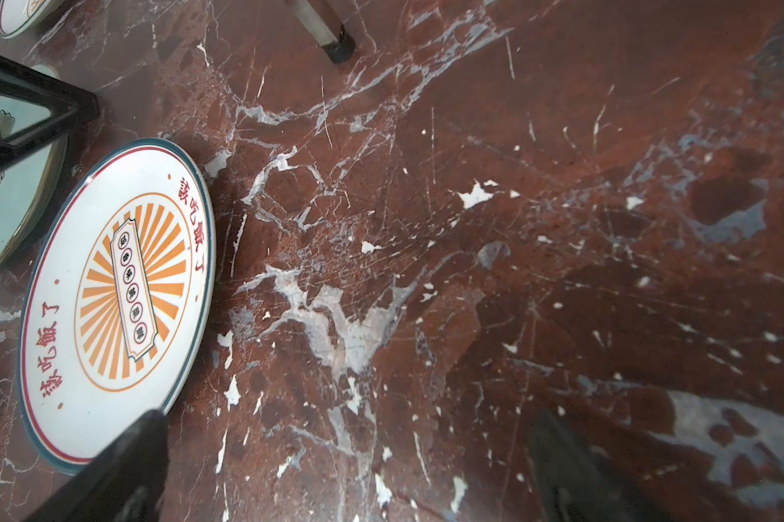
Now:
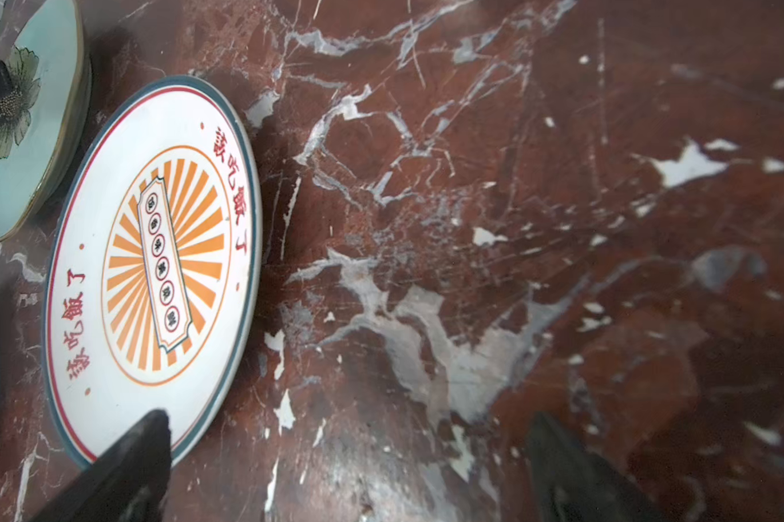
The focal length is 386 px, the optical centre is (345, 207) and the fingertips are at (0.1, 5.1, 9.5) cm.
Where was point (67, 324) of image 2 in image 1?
[41, 350]
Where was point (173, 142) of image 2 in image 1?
[143, 190]
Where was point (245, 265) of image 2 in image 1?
[202, 281]
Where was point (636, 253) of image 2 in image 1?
[450, 250]
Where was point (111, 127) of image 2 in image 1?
[89, 179]
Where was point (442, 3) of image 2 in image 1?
[343, 92]
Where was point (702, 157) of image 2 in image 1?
[482, 190]
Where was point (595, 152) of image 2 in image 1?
[429, 189]
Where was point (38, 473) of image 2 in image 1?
[2, 497]
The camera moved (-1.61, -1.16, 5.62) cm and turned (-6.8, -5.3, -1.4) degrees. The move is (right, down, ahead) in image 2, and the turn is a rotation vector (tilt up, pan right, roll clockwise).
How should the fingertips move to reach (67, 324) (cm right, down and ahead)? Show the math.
Match in image 1: (41, 350)
Lens distortion: small
With the camera's turn undone = (41, 350) rotated by (6.8, 5.3, 1.4) degrees = (101, 286)
Parallax in y = 286 − 324 = -38 px
Pixels from centre = 286 − 207 = 79 px
Depth = (focal length × move down − pixels from centre × move ahead) / parallax = (386 × (-1.16) − 79 × 5.62) / (-38) = (-447.76 − 443.98) / (-38) = -891.74 / (-38) = 23.5 cm
Right of the camera ≈ -16.9 cm
Down from the camera ≈ 6.6 cm
From the fingertips = (right, down, depth) − fingertips = (-16.9, 6.6, 23.5) − (0.1, 5.1, 9.5) = (-17.0, 1.5, 14.0) cm
If I closed now, would that point be between the fingertips? no
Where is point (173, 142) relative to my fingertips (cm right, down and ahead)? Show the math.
Match in image 1: (143, 190)
Lens distortion: small, but non-square pixels can throw off triangulation
Depth by eye ≈ 21.2 cm
Right of the camera ≈ -9.5 cm
Down from the camera ≈ -3.3 cm
From the fingertips = (right, down, depth) − fingertips = (-9.5, -3.3, 21.2) − (0.1, 5.1, 9.5) = (-9.6, -8.4, 11.7) cm
If I closed now, would that point be between the fingertips? no
